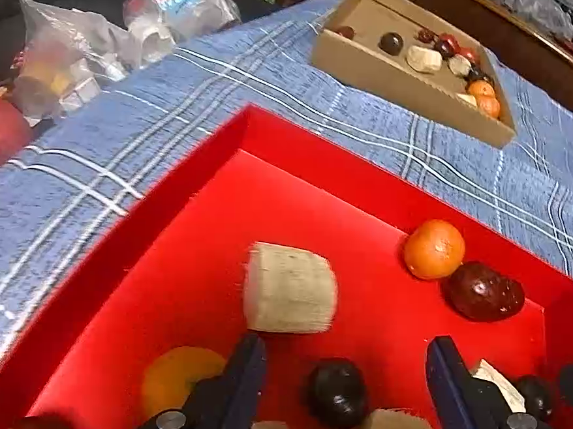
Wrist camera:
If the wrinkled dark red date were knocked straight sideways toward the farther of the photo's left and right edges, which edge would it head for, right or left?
Left

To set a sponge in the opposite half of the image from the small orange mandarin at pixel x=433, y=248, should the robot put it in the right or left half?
Left

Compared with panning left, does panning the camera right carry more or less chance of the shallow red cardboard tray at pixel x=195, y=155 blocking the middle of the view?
Less

